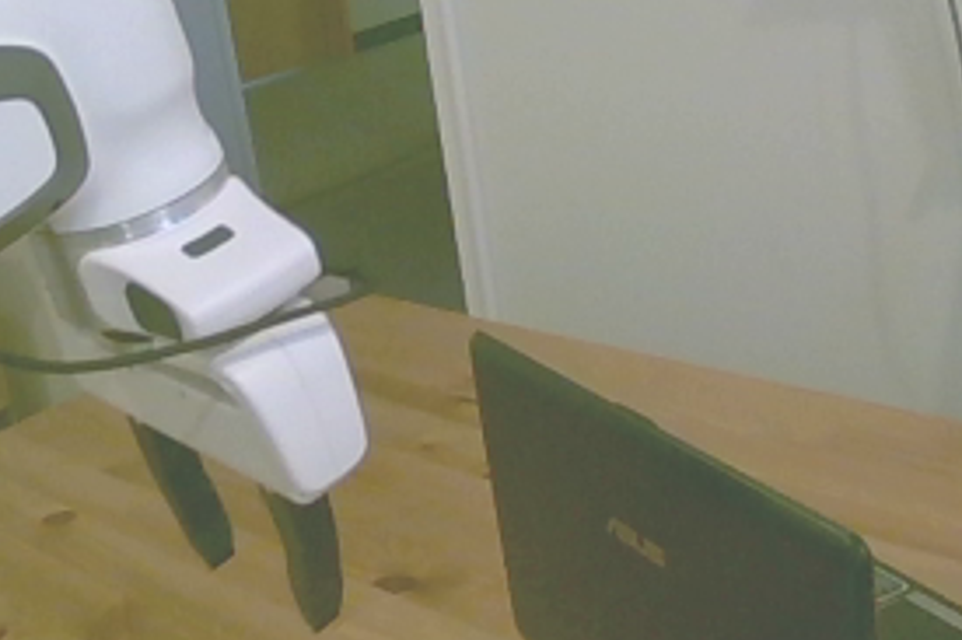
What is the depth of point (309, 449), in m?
0.555
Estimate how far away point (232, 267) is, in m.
0.550
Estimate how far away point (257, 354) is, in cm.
54.5
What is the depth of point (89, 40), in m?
0.530
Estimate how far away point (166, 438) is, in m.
0.670
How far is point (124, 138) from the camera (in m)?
0.547
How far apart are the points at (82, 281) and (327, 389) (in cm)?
11.0
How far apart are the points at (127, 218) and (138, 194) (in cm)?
1.1
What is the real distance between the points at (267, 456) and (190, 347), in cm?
5.7
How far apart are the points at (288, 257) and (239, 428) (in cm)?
8.0
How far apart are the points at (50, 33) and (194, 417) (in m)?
0.187
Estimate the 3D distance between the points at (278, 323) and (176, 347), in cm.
4.4
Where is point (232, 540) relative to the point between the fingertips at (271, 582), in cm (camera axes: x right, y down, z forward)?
-2.5, -1.2, 3.0
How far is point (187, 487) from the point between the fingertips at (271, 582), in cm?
6.2
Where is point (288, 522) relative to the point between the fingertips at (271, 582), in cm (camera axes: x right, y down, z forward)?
2.1, -5.0, -7.2
